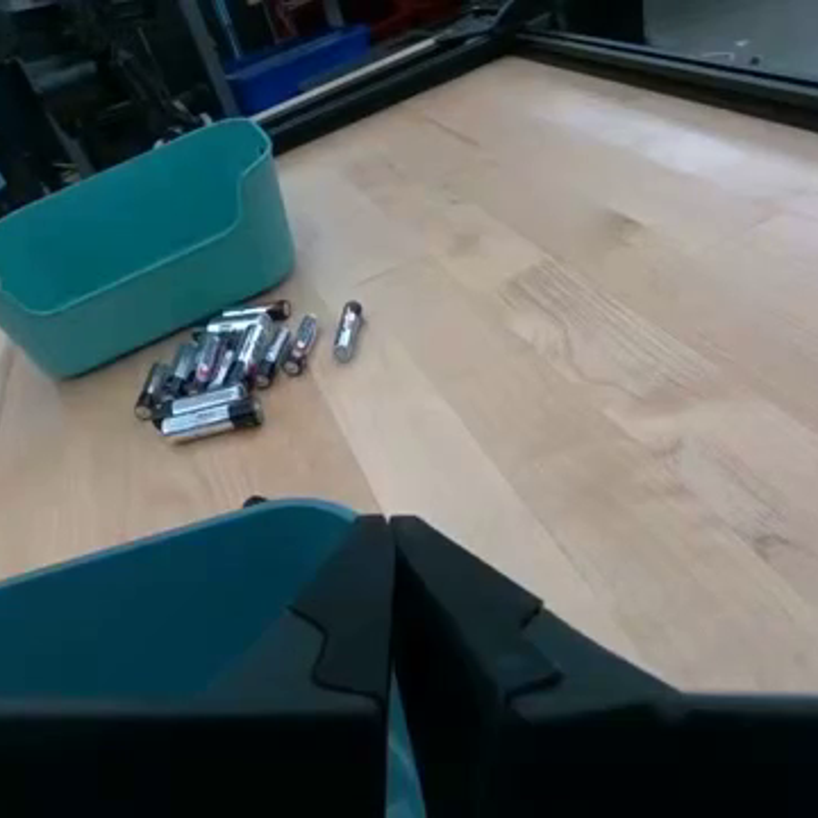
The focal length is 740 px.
If a strip of tape covers one side edge of the picture far enough to hide the silver battery at (348, 330) but not the slim dark cylindrical battery at (162, 366), which edge is it on: right or left? Answer in JSON.
=> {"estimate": "right"}
Putting the silver battery at (348, 330) and the slim dark cylindrical battery at (162, 366) in a lunchbox without changing their sideways order in the image, on which side does the silver battery at (348, 330) end up: right or left? Answer in JSON.
=> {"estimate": "right"}
Would the thin dark cylindrical battery at (237, 416) survive a crop that discards the left half of the image? Answer in JSON.
=> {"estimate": "no"}
